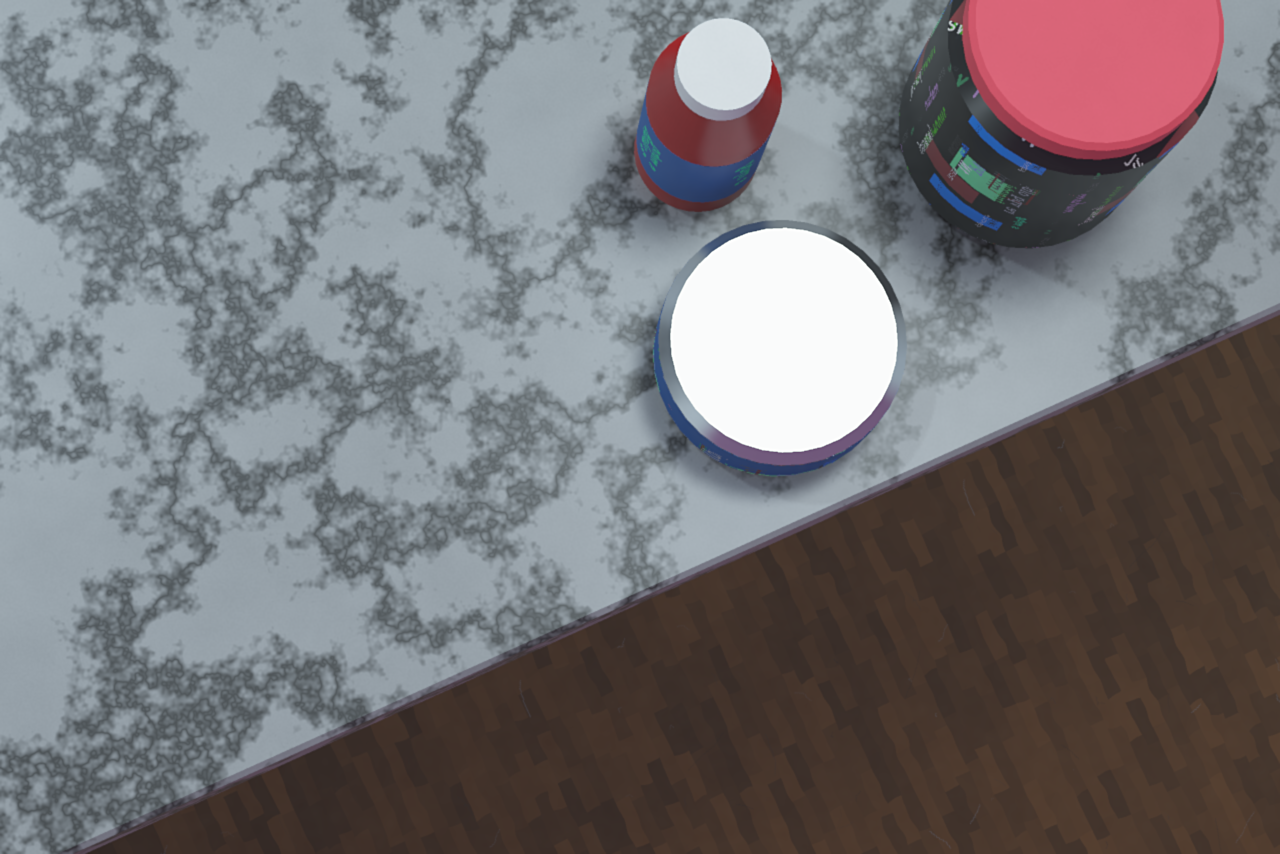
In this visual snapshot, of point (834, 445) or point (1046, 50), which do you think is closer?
point (1046, 50)

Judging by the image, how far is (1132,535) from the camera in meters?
1.811

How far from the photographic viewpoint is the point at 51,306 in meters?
1.014

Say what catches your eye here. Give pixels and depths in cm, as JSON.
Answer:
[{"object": "bottle", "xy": [707, 116], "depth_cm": 93.6}]

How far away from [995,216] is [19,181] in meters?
0.338

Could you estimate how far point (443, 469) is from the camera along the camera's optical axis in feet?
3.325

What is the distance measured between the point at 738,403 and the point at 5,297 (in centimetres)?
25.7

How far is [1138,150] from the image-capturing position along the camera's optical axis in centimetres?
92.1

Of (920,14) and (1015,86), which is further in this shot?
(920,14)

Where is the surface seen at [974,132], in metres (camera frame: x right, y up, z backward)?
(0.107, 0.094, -0.939)

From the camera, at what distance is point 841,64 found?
41.14 inches

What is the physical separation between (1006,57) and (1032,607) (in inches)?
36.46

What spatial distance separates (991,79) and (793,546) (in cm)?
90.6

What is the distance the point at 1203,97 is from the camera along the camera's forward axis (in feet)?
3.003

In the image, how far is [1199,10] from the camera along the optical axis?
3.011ft

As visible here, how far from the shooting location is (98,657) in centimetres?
99.6

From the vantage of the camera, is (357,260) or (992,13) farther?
(357,260)

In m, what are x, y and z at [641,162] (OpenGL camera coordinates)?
(0.001, 0.092, -1.018)
